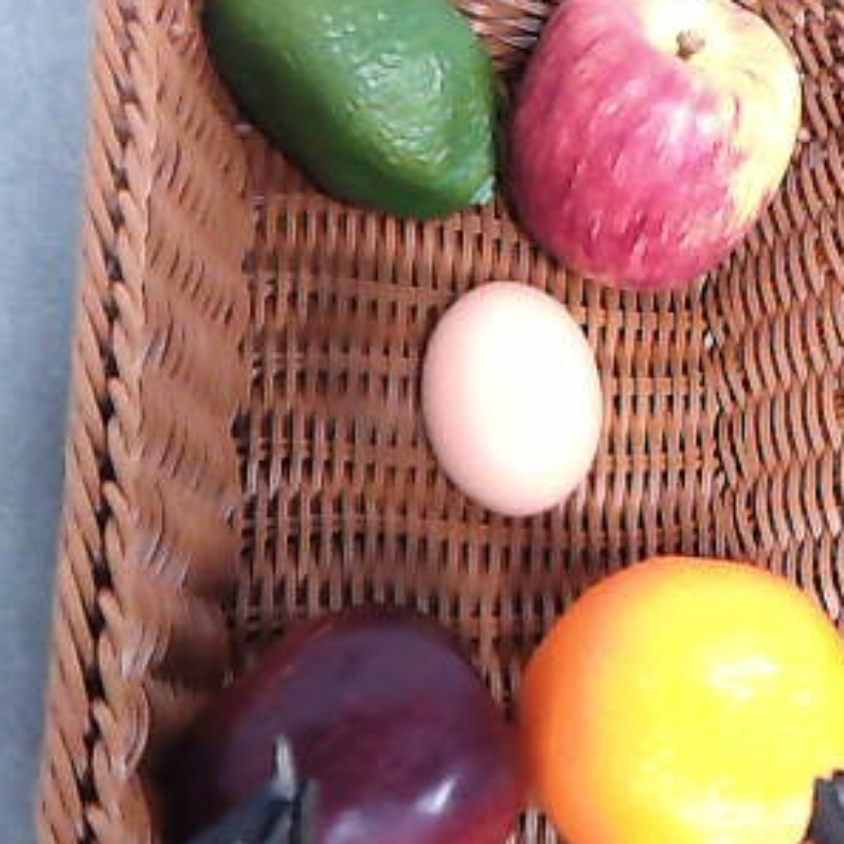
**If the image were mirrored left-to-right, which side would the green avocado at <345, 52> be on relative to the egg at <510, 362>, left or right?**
right

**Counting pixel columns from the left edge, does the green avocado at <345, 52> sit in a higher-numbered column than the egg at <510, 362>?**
no

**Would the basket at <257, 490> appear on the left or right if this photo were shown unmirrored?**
left

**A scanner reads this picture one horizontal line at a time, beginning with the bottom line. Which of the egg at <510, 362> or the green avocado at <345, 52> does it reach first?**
the egg

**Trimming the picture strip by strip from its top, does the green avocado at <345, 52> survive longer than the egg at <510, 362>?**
no

